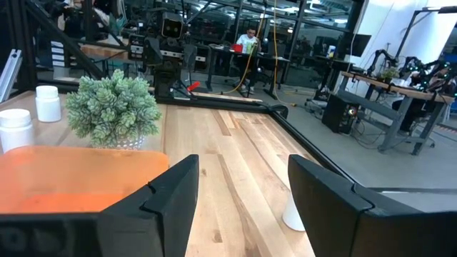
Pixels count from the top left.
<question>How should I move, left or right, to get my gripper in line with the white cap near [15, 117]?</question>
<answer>I'd say left.</answer>
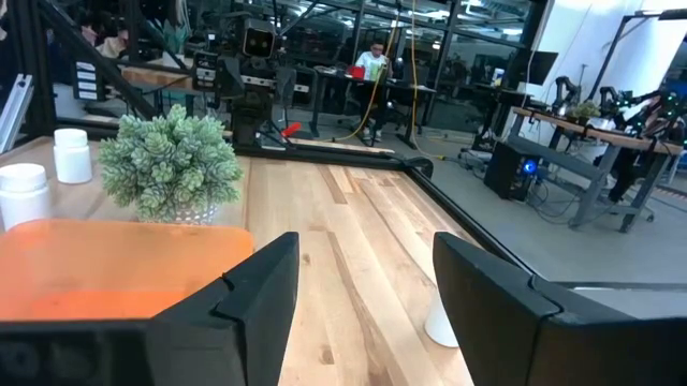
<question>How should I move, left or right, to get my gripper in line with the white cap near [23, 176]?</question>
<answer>I'd say left.</answer>
